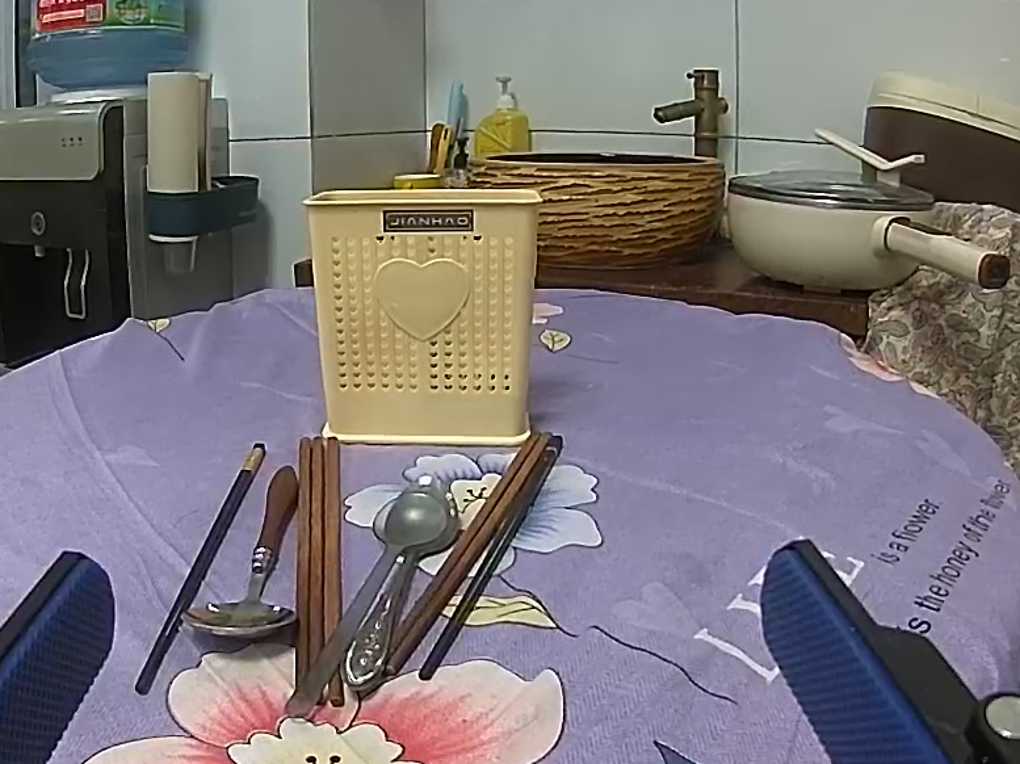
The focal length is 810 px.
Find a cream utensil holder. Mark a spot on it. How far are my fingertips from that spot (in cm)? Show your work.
Where the fingertips would meet: pixel (447, 545), depth ≈ 12.9 cm
Cream utensil holder: pixel (424, 280), depth ≈ 47.7 cm
Ahead = object depth - fingertip depth = 47.7 - 12.9 = 34.8 cm
Right of the fingertips ≈ -1.1 cm
Down from the fingertips ≈ -6.1 cm
Total distance = sqrt(ahead^2 + right^2 + down^2) = sqrt(34.8^2 + (-1.1)^2 + (-6.1)^2) = 35.3 cm
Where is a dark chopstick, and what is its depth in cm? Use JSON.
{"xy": [219, 528], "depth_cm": 39.3}
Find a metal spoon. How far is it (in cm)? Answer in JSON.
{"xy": [416, 523], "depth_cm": 38.3}
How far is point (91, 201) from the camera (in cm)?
102.1
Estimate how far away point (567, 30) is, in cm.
138.0
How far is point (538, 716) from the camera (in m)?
0.255
